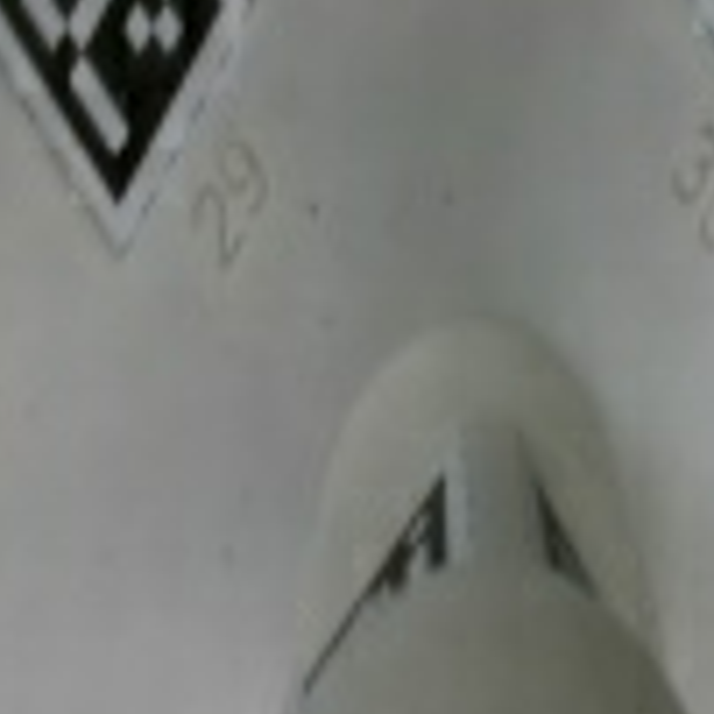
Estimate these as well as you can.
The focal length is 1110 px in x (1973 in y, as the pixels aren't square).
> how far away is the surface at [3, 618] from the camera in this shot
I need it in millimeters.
about 151 millimeters
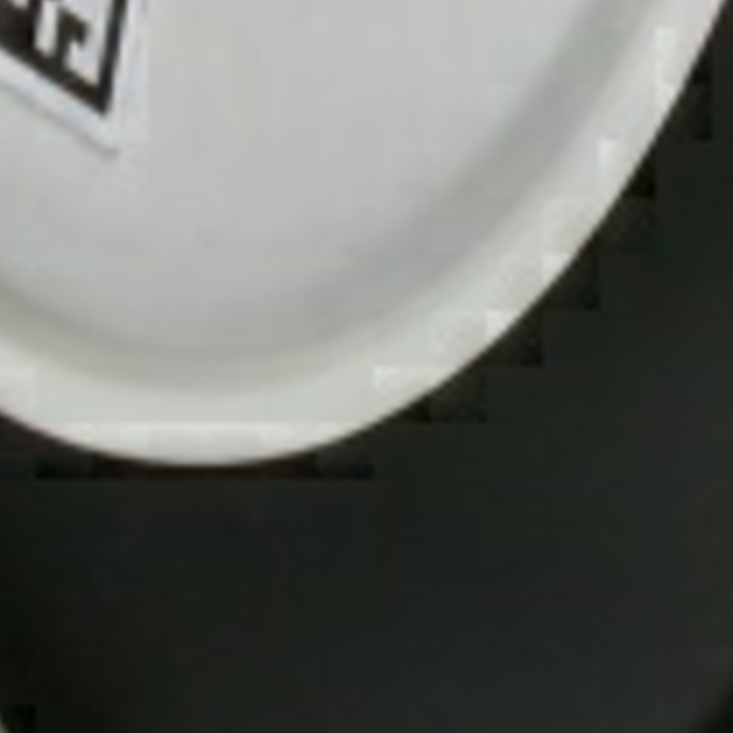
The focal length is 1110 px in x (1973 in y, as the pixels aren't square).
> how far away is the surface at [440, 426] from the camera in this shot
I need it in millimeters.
about 199 millimeters
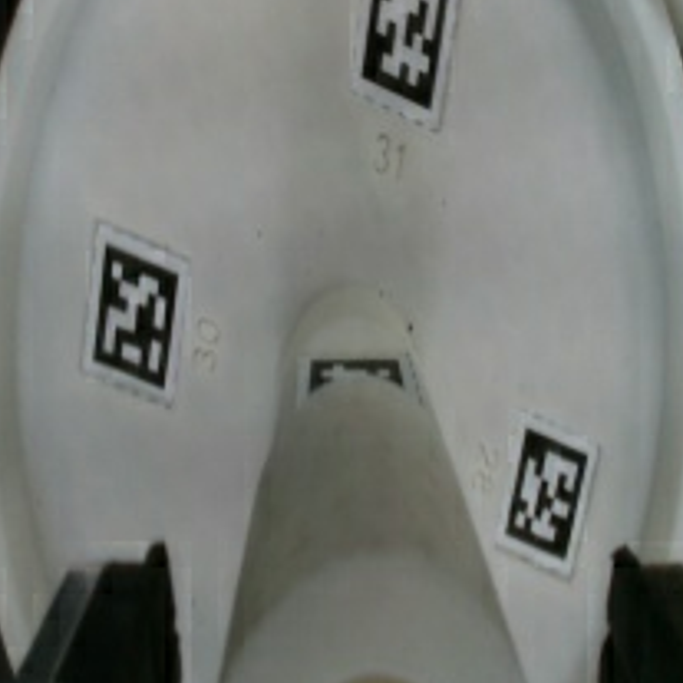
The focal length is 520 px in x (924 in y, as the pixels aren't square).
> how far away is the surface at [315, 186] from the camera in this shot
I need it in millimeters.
about 143 millimeters
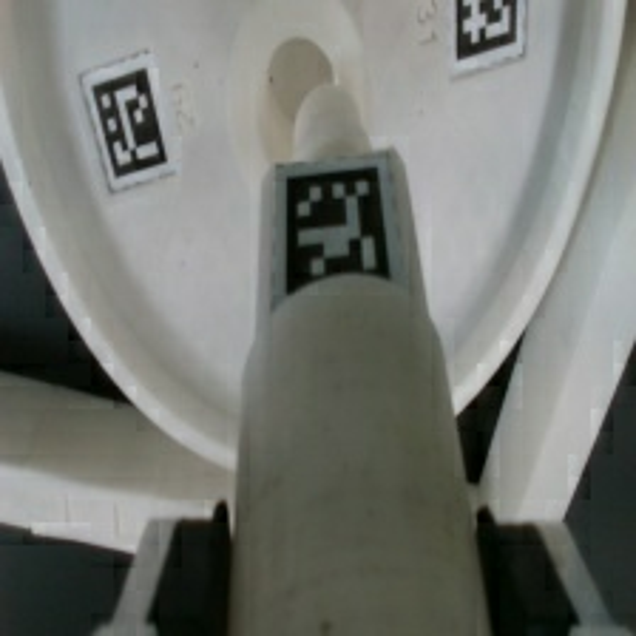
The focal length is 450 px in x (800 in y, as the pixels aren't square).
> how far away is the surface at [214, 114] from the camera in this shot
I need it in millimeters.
about 159 millimeters
